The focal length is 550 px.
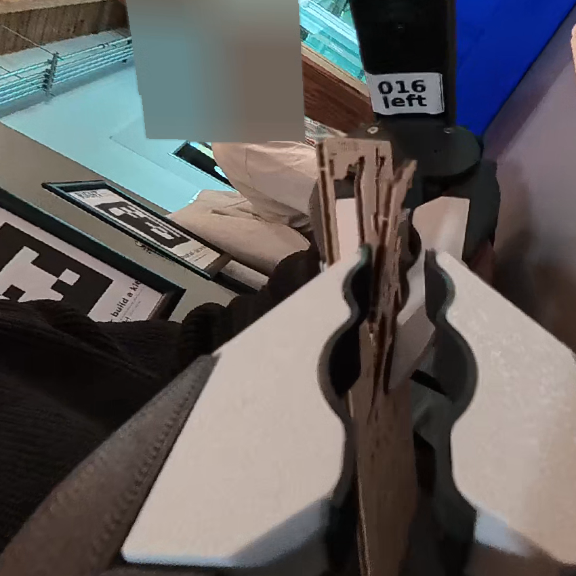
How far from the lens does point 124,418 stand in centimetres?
38.8

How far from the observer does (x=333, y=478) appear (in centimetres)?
7.3

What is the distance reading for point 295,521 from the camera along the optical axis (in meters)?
0.07

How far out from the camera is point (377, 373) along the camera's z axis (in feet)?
0.56

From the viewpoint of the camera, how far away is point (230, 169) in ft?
4.40

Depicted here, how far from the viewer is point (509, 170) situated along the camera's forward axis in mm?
362

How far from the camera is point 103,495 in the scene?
7.6 centimetres

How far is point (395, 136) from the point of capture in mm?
280

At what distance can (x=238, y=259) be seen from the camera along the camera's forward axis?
1276 mm
